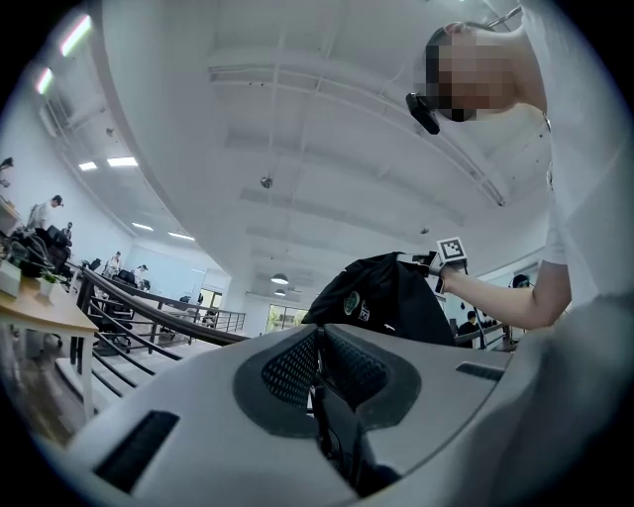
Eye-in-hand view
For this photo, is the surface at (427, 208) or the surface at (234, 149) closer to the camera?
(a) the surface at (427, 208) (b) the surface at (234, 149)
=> (b) the surface at (234, 149)
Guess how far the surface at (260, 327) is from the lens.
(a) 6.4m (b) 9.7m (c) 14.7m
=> (a) 6.4m
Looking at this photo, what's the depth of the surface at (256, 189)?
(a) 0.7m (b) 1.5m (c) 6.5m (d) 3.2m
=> (d) 3.2m
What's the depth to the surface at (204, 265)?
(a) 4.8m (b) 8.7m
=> (a) 4.8m
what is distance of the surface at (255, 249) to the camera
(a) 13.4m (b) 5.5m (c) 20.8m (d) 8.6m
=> (b) 5.5m
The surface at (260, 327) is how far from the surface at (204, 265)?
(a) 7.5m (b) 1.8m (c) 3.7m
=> (c) 3.7m
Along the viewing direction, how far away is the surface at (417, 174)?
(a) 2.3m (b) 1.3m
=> (a) 2.3m
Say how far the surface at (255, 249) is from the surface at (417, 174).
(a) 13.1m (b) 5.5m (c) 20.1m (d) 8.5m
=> (b) 5.5m
